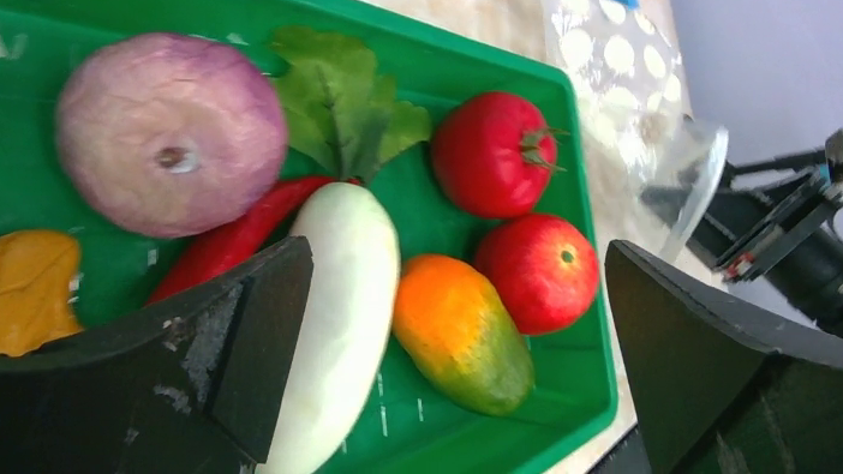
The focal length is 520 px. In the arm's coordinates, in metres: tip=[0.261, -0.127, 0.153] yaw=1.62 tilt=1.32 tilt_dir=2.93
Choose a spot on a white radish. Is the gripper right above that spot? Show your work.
White radish: at (345, 225)
Where the gripper would land: (244, 294)
Offset right in the image ≈ 0.018 m
Offset up in the image ≈ 0.028 m
Image right, in the arm's axes = (cos(yaw), sin(yaw)) = (cos(1.62), sin(1.62)) = (-0.049, 0.999)
Image up, in the arm's axes = (-sin(yaw), cos(yaw)) = (-0.999, -0.049)
Move = offset right × image right + offset up × image up = 0.018 × (-0.049, 0.999) + 0.028 × (-0.999, -0.049) = (-0.029, 0.017) m
New position = tip + move = (0.261, -0.127) + (-0.029, 0.017) = (0.232, -0.110) m
Distance to move = √((-0.029)² + 0.017²) = 0.034 m
Lined up (within 0.02 m)? 0.034 ≥ 0.02, so no
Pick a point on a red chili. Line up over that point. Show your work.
Red chili: at (227, 245)
Where the gripper would land: (244, 294)
Offset right in the image ≈ -0.021 m
Offset up in the image ≈ 0.016 m
Image right, in the arm's axes = (cos(yaw), sin(yaw)) = (cos(1.62), sin(1.62)) = (-0.049, 0.999)
Image up, in the arm's axes = (-sin(yaw), cos(yaw)) = (-0.999, -0.049)
Move = offset right × image right + offset up × image up = -0.021 × (-0.049, 0.999) + 0.016 × (-0.999, -0.049) = (-0.015, -0.022) m
New position = tip + move = (0.261, -0.127) + (-0.015, -0.022) = (0.246, -0.149) m
Distance to move = √((-0.015)² + (-0.022)²) = 0.027 m
Lined up before moving (within 0.02 m)? 0.027 ≥ 0.02, so no
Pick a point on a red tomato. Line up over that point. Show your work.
Red tomato: at (492, 141)
Where the gripper would land: (244, 294)
Offset right in the image ≈ 0.104 m
Offset up in the image ≈ 0.091 m
Image right, in the arm's axes = (cos(yaw), sin(yaw)) = (cos(1.62), sin(1.62)) = (-0.049, 0.999)
Image up, in the arm's axes = (-sin(yaw), cos(yaw)) = (-0.999, -0.049)
Move = offset right × image right + offset up × image up = 0.104 × (-0.049, 0.999) + 0.091 × (-0.999, -0.049) = (-0.096, 0.099) m
New position = tip + move = (0.261, -0.127) + (-0.096, 0.099) = (0.165, -0.028) m
Distance to move = √((-0.096)² + 0.099²) = 0.138 m
Lined up before moving (within 0.02 m)? 0.138 ≥ 0.02, so no
